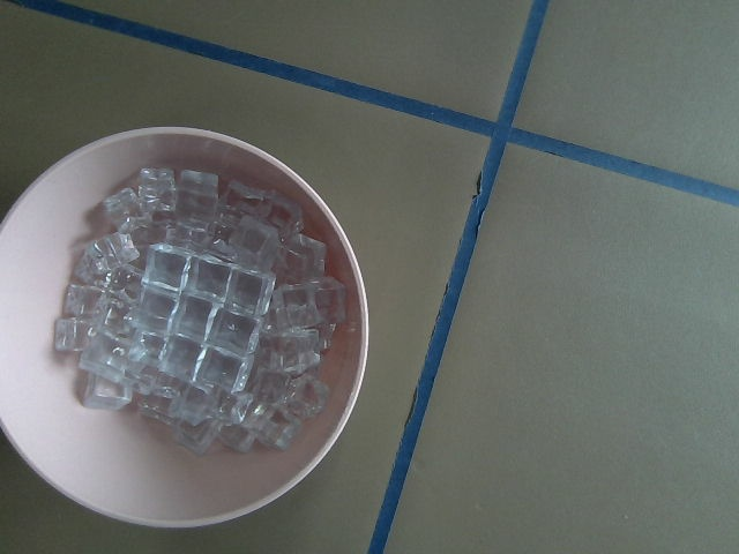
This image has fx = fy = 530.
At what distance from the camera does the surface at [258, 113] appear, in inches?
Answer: 14.1 in
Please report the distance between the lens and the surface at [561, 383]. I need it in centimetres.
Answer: 35.3 cm
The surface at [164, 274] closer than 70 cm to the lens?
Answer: Yes
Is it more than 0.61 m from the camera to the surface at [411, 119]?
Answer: No
